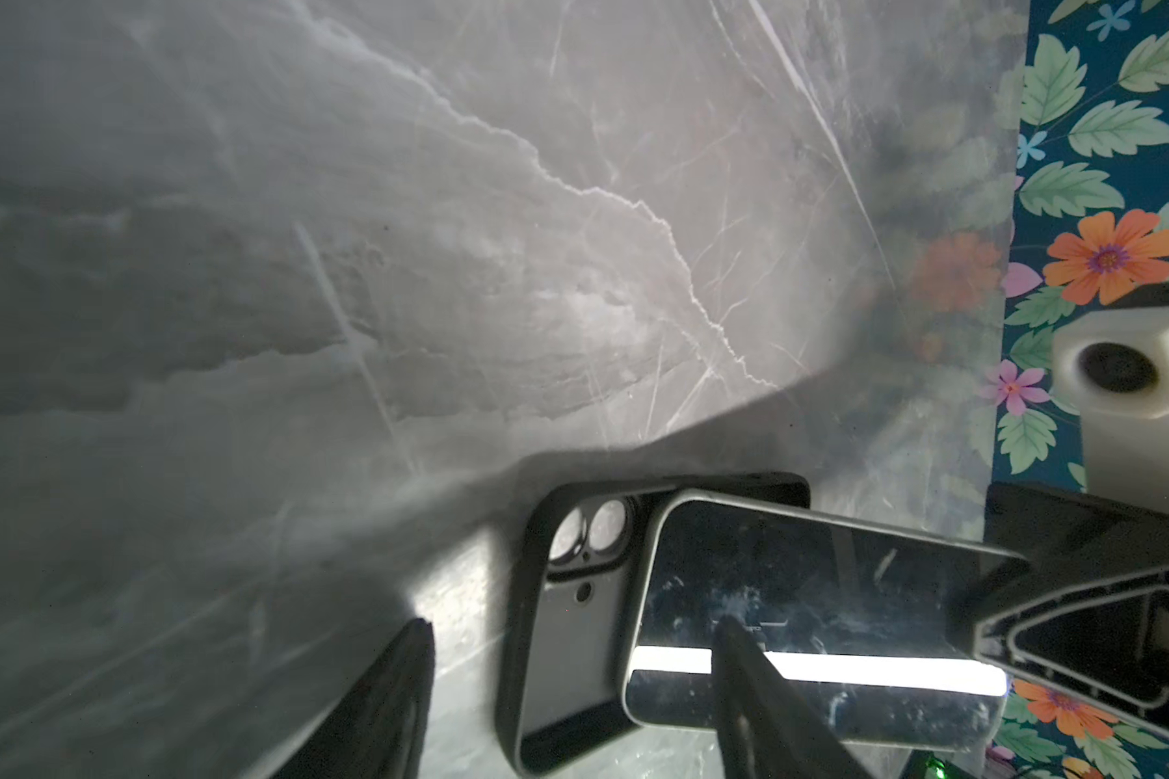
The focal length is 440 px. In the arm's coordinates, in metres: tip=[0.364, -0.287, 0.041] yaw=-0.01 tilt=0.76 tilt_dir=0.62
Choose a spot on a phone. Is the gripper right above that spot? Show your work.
Phone: at (842, 593)
Spot straight below the gripper: (514, 598)
Error right in the picture ≈ 0.110 m
Error up in the picture ≈ -0.018 m
Picture right, in the arm's axes = (cos(yaw), sin(yaw)) = (cos(-0.01), sin(-0.01)) = (1.000, -0.010)
Picture up, in the arm's axes = (-sin(yaw), cos(yaw)) = (0.010, 1.000)
Move = error right · picture right + error up · picture up = 0.110 · (1.000, -0.010) + (-0.018) · (0.010, 1.000) = (0.110, -0.019) m
Target = tip + move = (0.364, -0.287) + (0.110, -0.019) = (0.474, -0.306) m
Length of the move = √(0.110² + (-0.019)²) = 0.112 m
Lined up (within 0.02 m)? 0.112 ≥ 0.02, so no
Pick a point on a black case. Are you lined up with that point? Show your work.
Black case: at (560, 709)
Spot straight below the gripper: (514, 598)
Error right in the picture ≈ 0.018 m
Error up in the picture ≈ -0.039 m
Picture right, in the arm's axes = (cos(yaw), sin(yaw)) = (cos(-0.01), sin(-0.01)) = (1.000, -0.010)
Picture up, in the arm's axes = (-sin(yaw), cos(yaw)) = (0.010, 1.000)
Move = error right · picture right + error up · picture up = 0.018 · (1.000, -0.010) + (-0.039) · (0.010, 1.000) = (0.018, -0.039) m
Target = tip + move = (0.364, -0.287) + (0.018, -0.039) = (0.382, -0.326) m
Length of the move = √(0.018² + (-0.039)²) = 0.043 m
Lined up (within 0.02 m)? 0.043 ≥ 0.02, so no
